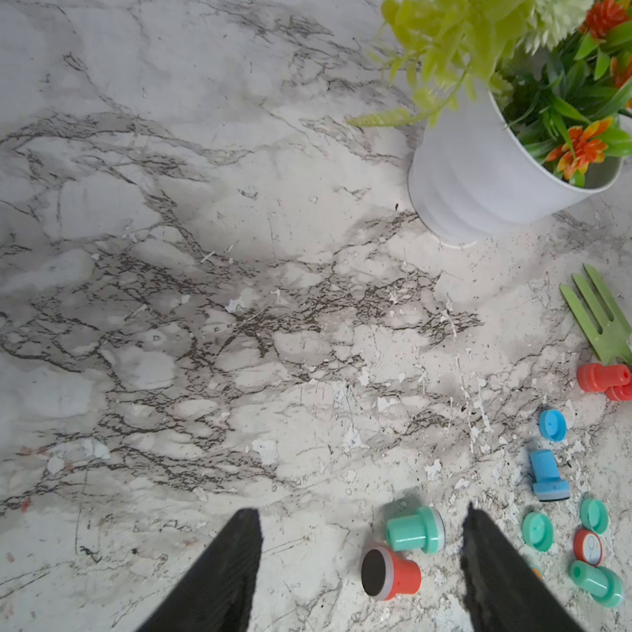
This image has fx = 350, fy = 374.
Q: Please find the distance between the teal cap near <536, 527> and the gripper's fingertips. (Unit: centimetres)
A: 26.6 cm
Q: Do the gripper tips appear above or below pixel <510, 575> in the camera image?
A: above
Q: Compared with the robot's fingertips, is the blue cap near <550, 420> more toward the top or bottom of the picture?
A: top
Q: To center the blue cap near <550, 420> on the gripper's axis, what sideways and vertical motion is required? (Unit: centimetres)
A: right: 17.4 cm, then down: 12.9 cm
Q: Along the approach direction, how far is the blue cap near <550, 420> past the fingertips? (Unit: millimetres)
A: 185 mm
